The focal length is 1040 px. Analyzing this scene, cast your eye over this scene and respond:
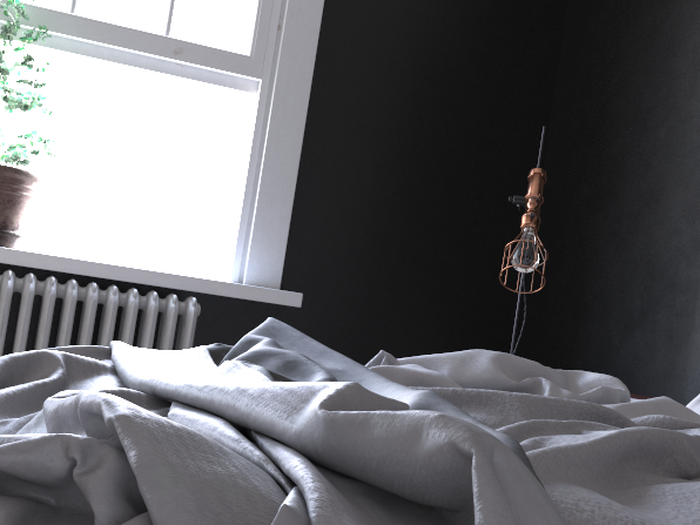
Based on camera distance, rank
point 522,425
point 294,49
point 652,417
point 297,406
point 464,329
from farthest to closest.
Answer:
point 464,329, point 294,49, point 652,417, point 522,425, point 297,406

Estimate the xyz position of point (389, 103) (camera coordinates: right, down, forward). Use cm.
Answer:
(20, -82, 538)

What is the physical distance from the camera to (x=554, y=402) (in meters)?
2.12

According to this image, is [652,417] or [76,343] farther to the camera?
[76,343]

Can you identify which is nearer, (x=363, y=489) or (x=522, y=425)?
(x=363, y=489)

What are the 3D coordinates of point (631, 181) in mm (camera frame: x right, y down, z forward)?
(1315, -379, 4813)

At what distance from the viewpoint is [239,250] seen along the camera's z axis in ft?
16.5

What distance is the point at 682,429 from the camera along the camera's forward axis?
7.04 ft

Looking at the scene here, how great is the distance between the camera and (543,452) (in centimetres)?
140

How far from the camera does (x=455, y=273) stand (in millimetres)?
5502

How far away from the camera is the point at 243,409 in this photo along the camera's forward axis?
1.28 metres

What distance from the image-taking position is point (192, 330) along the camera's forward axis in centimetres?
468

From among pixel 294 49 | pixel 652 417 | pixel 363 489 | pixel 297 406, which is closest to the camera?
pixel 363 489

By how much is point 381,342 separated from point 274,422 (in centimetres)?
418

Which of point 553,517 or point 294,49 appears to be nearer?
point 553,517

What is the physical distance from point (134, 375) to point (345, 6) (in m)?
3.87

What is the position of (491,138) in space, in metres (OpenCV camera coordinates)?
(0.76, -0.67, 5.56)

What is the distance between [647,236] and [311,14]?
6.34ft

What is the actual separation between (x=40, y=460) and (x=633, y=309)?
3921 millimetres

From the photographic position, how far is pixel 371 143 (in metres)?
5.36

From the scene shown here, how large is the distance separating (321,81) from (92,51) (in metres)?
1.11

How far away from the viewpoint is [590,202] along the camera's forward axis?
5.14 metres

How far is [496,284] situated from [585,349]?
30.4 inches
